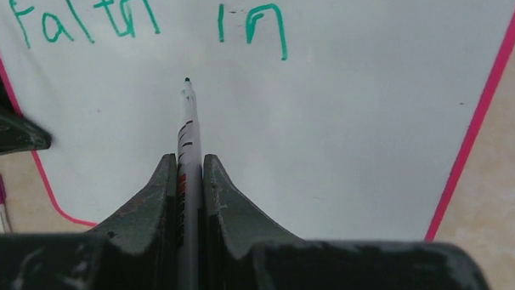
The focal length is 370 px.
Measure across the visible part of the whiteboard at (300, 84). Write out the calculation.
Physical size ~ 34.4 cm
Opposite edges: (9, 95), (499, 77)
Size in pixels = sqrt((499 - 9)**2 + (95 - 77)**2) = 490 px
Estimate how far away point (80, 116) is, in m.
0.302
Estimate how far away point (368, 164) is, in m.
0.261
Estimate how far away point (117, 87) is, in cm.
27.7
